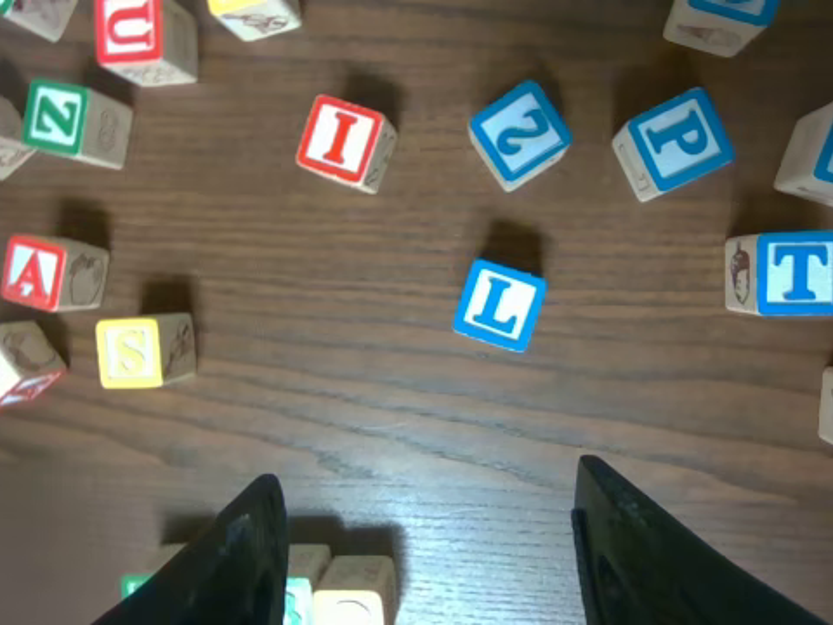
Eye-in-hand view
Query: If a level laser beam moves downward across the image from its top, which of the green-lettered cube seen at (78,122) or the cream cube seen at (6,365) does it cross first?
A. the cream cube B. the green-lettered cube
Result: B. the green-lettered cube
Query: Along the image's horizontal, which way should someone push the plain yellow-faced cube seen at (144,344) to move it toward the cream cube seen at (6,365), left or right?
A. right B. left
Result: B. left
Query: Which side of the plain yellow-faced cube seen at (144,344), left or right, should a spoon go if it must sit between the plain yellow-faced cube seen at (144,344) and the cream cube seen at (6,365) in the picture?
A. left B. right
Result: A. left
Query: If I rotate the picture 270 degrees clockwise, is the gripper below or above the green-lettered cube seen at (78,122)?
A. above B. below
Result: A. above
